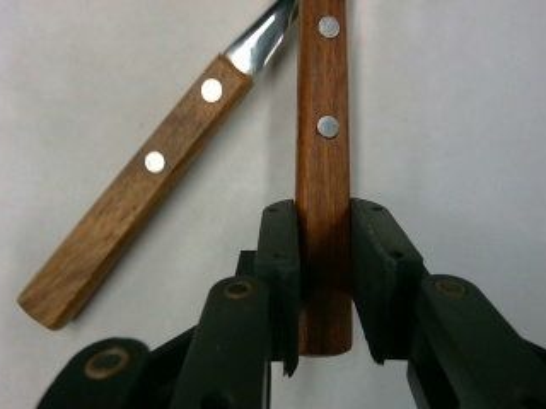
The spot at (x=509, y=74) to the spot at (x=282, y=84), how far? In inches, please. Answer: Estimated: 2.8 inches.
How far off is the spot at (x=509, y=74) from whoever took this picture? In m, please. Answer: It's about 0.111 meters away.
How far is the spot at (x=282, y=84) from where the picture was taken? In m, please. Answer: Depth: 0.118 meters.
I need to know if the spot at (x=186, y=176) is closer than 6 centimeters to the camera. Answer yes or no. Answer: no
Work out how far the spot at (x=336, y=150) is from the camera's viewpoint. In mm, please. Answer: It's 90 millimeters away.
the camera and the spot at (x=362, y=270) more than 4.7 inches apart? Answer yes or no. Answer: no
